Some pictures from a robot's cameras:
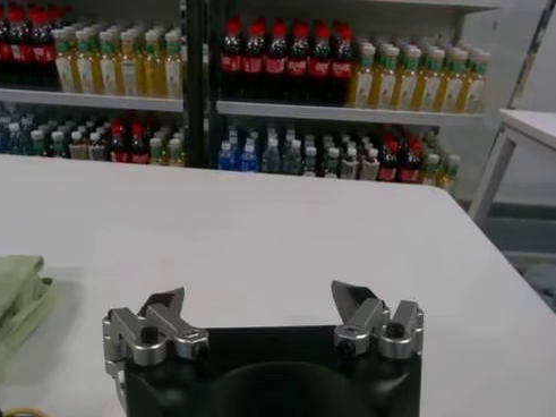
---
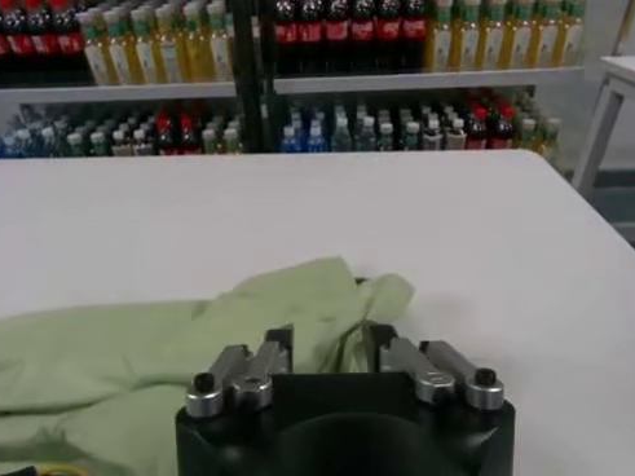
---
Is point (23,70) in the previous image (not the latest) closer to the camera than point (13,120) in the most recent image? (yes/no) yes
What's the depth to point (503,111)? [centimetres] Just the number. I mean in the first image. 110.6
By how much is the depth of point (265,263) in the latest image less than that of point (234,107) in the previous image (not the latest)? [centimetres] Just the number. 81.4
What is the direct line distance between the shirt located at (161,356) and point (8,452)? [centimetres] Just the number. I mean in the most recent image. 9.9
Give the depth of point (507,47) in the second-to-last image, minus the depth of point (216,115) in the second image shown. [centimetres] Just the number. -25.5
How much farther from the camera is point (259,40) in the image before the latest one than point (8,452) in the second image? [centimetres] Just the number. 92.8
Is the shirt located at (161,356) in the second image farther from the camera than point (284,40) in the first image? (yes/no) no
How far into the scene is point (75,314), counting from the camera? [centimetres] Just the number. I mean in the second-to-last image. 31.9
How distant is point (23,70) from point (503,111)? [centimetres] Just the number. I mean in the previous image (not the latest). 150.1
